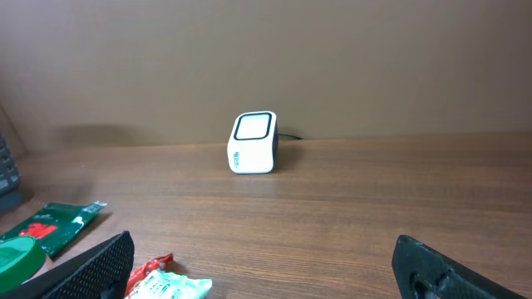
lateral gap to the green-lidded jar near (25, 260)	left: 0.25 m
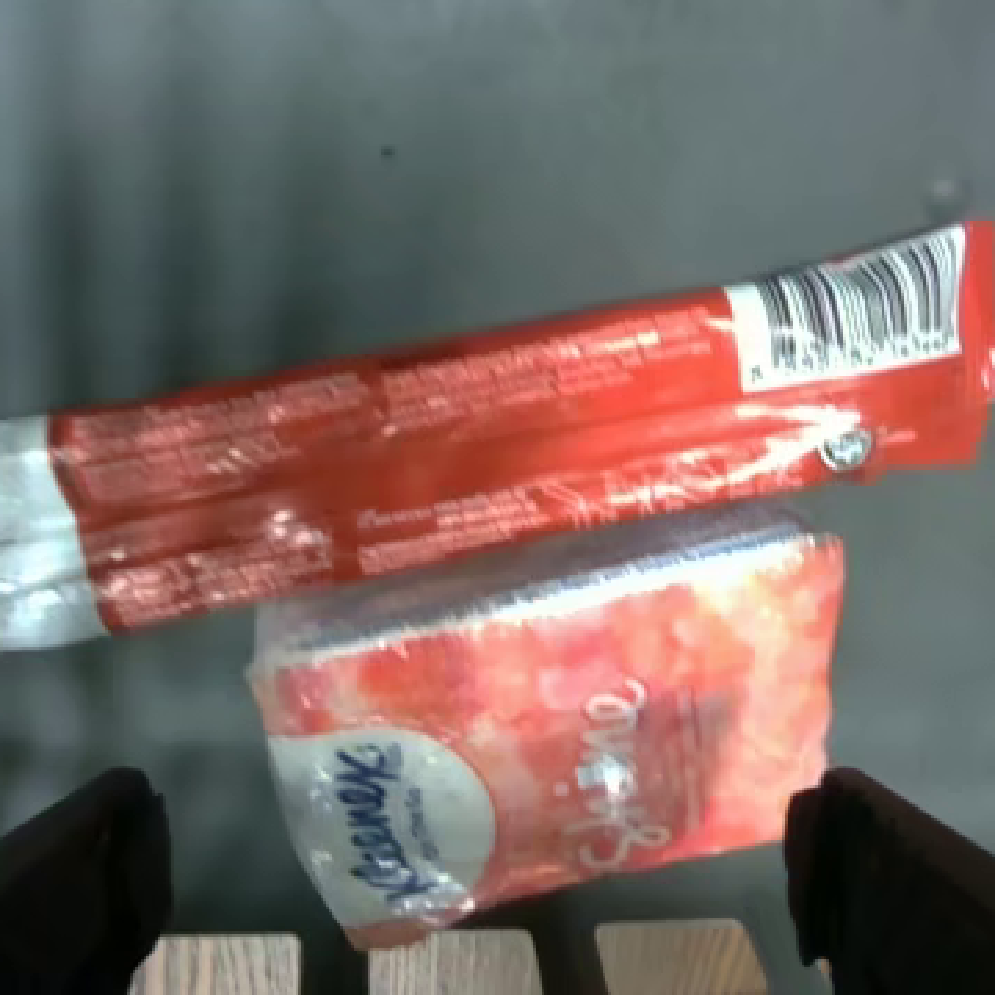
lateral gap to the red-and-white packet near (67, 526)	left: 0.05 m
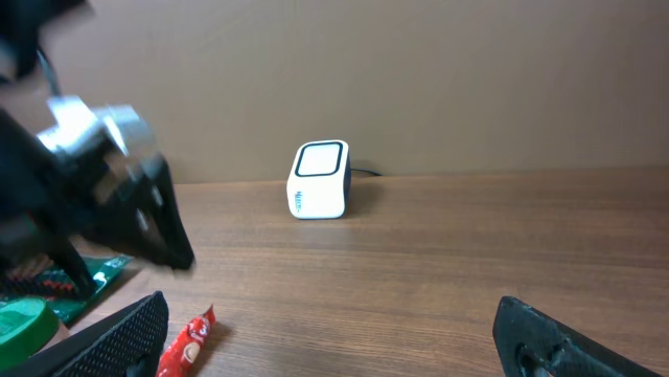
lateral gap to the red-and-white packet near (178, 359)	left: 0.14 m
